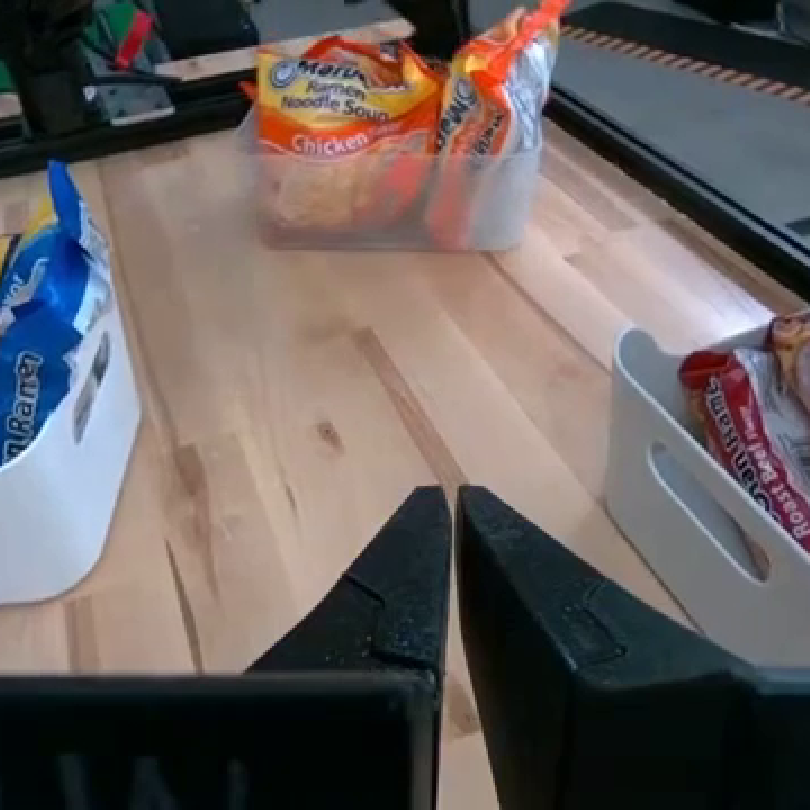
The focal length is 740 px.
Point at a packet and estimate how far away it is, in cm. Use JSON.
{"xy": [496, 91], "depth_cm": 39.7}
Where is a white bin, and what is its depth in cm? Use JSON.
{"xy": [786, 619], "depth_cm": 22.0}
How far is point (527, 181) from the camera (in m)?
0.43
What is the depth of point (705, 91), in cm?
265.2
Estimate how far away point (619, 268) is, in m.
0.44
